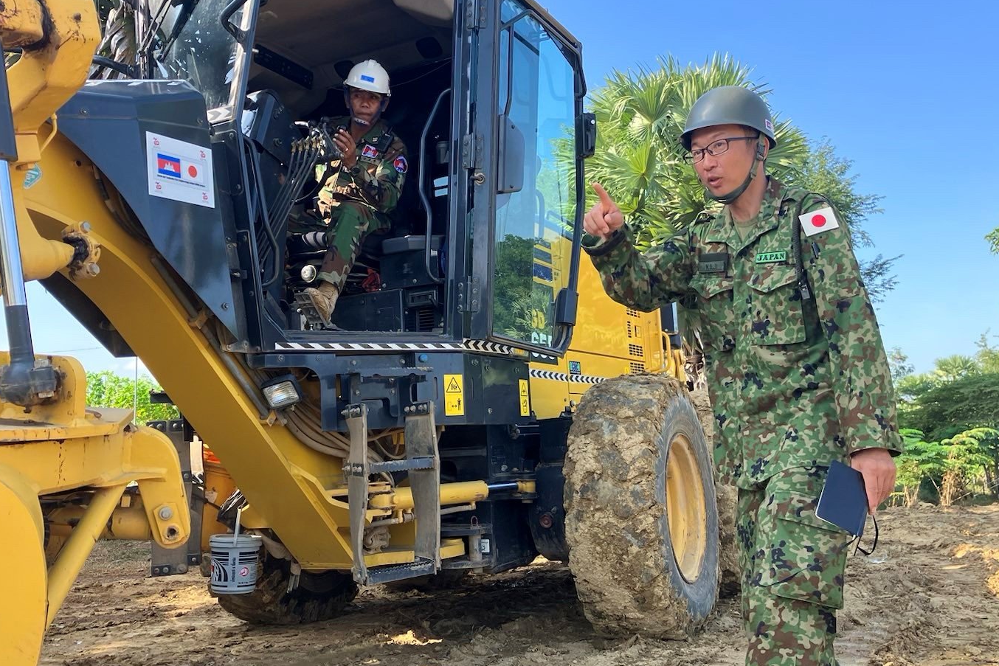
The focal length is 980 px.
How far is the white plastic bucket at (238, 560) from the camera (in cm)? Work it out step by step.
Edges: (235, 534), (235, 594)
Actual span ≈ 24.0 cm
Apparent span = 594 - 534 = 60 px
Distance = focal length · actual span / apparent span = 980 · 24.0 / 60 = 392.0 cm
